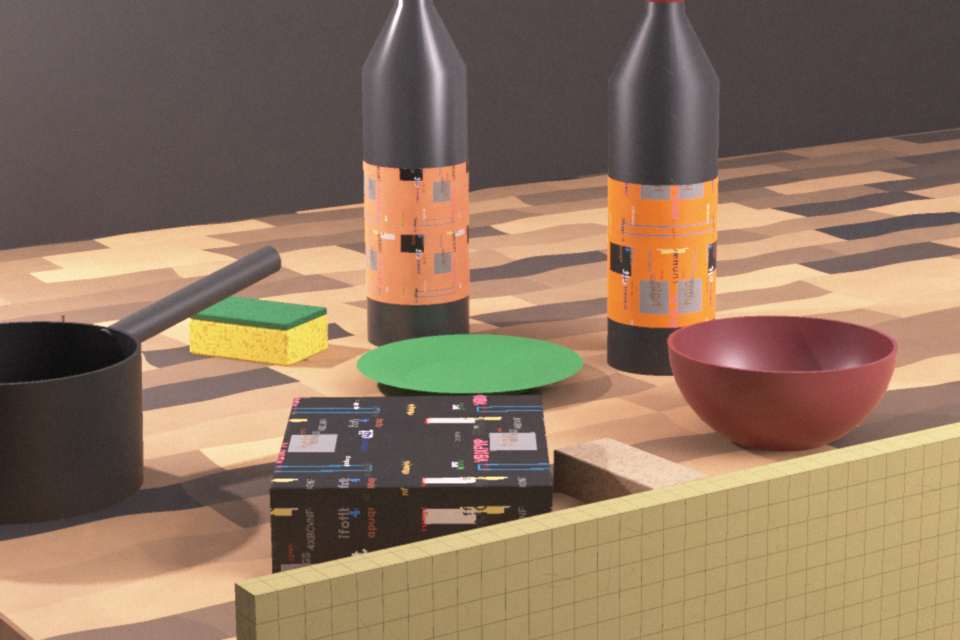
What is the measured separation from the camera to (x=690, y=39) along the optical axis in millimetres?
1762

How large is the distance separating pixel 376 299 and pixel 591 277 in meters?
0.324

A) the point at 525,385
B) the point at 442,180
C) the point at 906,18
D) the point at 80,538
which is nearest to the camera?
the point at 80,538

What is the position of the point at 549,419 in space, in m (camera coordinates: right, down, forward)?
(0.052, 0.075, 1.683)

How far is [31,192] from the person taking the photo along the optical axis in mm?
2301

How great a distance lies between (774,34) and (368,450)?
1.514 m

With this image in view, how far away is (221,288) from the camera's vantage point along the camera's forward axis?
1.648 meters

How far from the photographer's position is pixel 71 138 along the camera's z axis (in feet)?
7.589

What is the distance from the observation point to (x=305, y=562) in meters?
1.355

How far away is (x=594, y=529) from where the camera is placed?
1080 mm

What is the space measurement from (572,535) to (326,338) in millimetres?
833

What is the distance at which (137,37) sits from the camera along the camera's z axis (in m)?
2.331

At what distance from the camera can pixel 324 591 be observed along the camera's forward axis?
1003 millimetres

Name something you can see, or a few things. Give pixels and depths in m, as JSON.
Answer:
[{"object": "bottle", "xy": [660, 190], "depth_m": 1.764}, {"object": "box", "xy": [403, 472], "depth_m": 1.370}]

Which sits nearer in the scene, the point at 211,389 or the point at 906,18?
the point at 211,389

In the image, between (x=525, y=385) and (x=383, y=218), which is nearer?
(x=525, y=385)

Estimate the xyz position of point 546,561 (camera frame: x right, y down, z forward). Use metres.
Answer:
(0.032, 0.115, 1.068)

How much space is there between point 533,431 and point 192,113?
1032 millimetres
